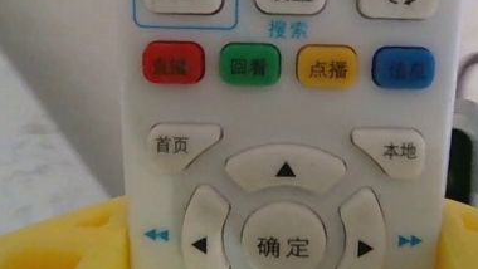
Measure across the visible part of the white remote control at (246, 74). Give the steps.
Physical span ≈ 5.0 cm
Edge pixels: (122, 74), (454, 74)
Apparent span = 454 − 122 = 332 px
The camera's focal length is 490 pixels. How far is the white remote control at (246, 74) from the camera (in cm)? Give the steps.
Distance from the camera = focal length × physical span / apparent span = 490 × 5.0 / 332 = 7.4 cm
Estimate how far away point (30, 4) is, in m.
0.70
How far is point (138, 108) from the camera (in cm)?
7.5
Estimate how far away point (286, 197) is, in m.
0.08
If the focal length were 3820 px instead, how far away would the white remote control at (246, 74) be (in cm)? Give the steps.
Distance from the camera = focal length × physical span / apparent span = 3820 × 5.0 / 332 = 57.5 cm
